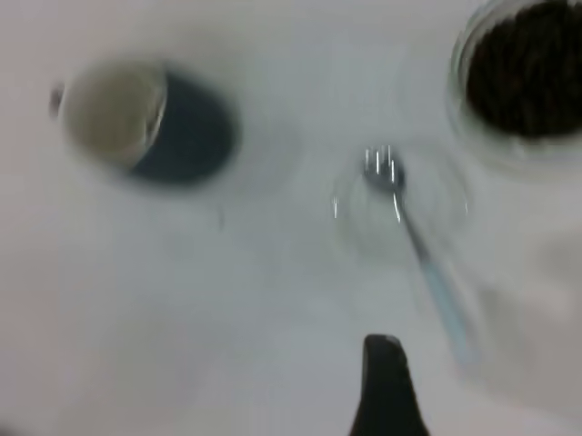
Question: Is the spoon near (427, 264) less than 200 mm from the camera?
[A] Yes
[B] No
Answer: [B]

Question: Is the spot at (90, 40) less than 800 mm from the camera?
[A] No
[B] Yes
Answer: [B]

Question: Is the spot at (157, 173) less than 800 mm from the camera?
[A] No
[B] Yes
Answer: [B]

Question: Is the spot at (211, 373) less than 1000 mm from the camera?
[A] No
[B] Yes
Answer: [B]

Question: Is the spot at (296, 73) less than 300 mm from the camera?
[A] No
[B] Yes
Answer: [A]

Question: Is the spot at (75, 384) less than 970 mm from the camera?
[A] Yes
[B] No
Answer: [A]

